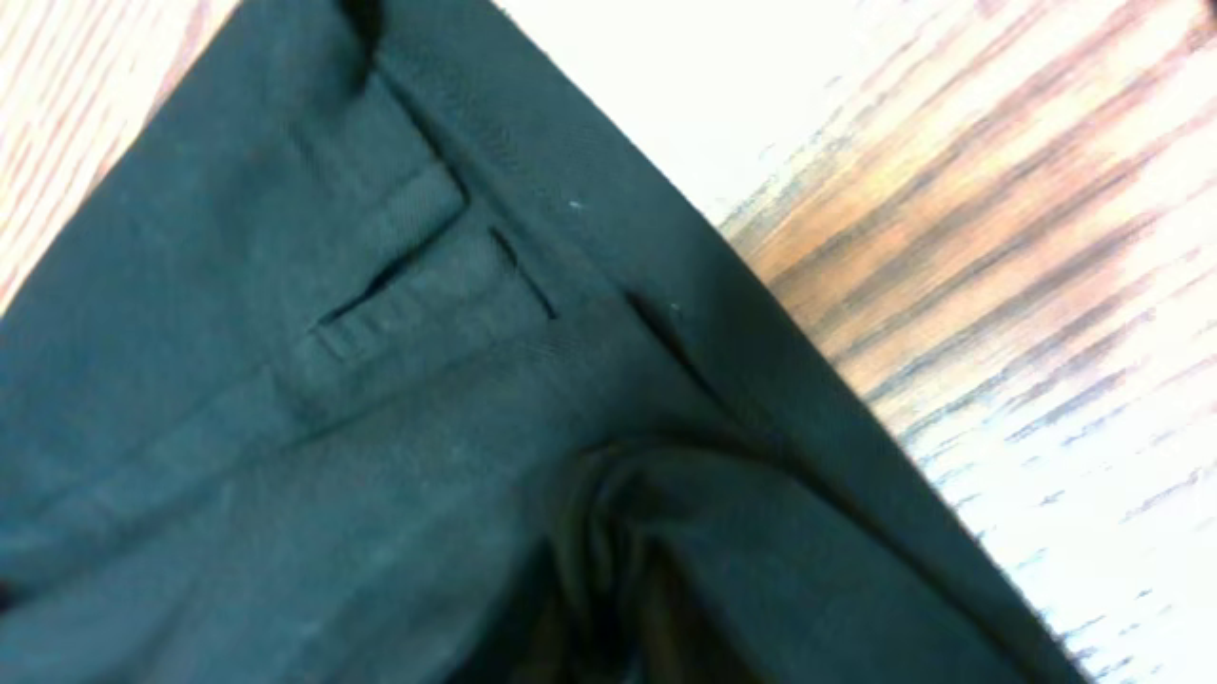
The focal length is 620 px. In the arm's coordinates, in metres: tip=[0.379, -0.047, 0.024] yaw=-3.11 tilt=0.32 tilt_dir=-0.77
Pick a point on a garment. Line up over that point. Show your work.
Garment: pixel (438, 436)
Spot straight below the gripper: (632, 494)
Offset right in the image ≈ -0.043 m
Offset up in the image ≈ 0.007 m
Image right, in the arm's axes = (cos(yaw), sin(yaw)) = (cos(-3.11), sin(-3.11)) = (-1.000, -0.032)
Image up, in the arm's axes = (-sin(yaw), cos(yaw)) = (0.032, -1.000)
Move = offset right × image right + offset up × image up = -0.043 × (-1.000, -0.032) + 0.007 × (0.032, -1.000) = (0.043, -0.006) m
Target = tip + move = (0.379, -0.047) + (0.043, -0.006) = (0.422, -0.053) m
Distance to move = √(0.043² + (-0.006)²) = 0.043 m
Lined up before moving (within 0.02 m)? 0.043 ≥ 0.02, so no
